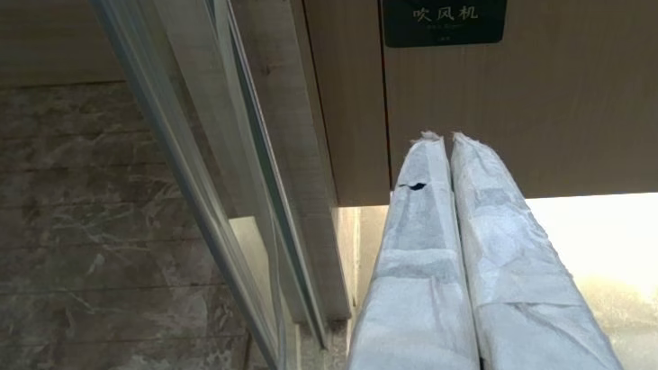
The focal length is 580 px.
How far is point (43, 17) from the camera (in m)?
1.003
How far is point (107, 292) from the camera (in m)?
0.804
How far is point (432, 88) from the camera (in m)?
0.535
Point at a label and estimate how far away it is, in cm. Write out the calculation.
Location: (443, 19)
Edge pixels: (382, 21), (505, 16)
Size in the image = √((505 − 382)² + (21 − 16)²) = 123 px
True size ≈ 10.2 cm
Depth = focal length × true size ÷ size in the image = 580 × 10.2 ÷ 123 = 48.1 cm
